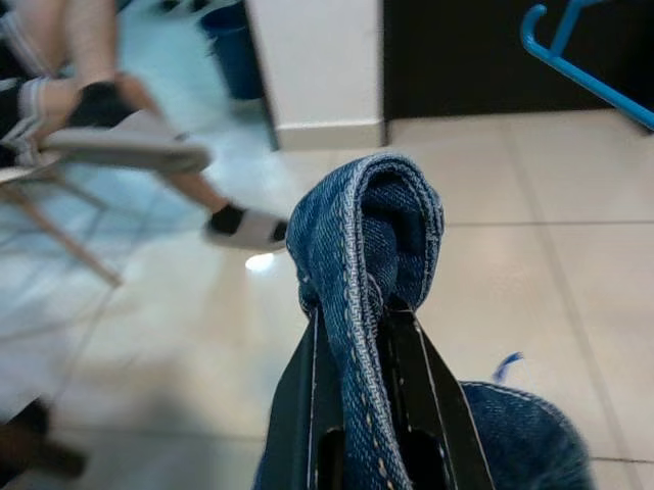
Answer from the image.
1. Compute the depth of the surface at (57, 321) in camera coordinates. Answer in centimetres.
101.7 centimetres
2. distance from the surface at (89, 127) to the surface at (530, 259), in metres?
0.946 metres
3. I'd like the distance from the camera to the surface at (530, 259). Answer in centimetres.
96.9 centimetres
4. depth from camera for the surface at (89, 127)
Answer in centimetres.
70.6 centimetres
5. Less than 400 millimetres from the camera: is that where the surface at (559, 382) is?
no
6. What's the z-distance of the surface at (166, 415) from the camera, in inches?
33.2 inches
